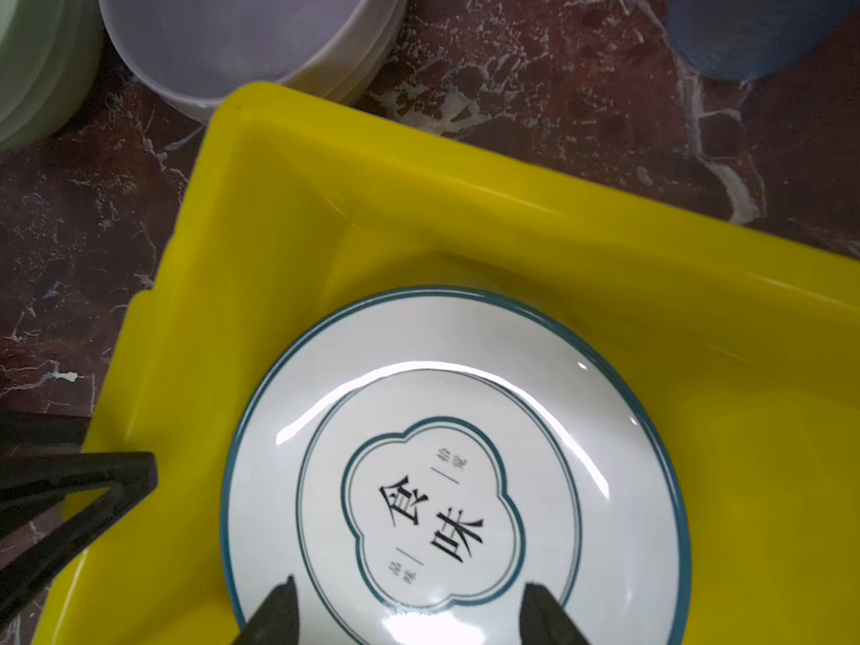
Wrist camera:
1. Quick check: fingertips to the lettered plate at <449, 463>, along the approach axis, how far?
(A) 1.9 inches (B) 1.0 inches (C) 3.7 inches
(C) 3.7 inches
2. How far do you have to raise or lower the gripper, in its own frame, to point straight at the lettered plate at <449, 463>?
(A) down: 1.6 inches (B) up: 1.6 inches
(A) down: 1.6 inches
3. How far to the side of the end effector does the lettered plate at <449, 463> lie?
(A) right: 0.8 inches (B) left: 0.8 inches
(A) right: 0.8 inches
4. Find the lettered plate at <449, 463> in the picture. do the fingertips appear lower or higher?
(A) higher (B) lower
(B) lower
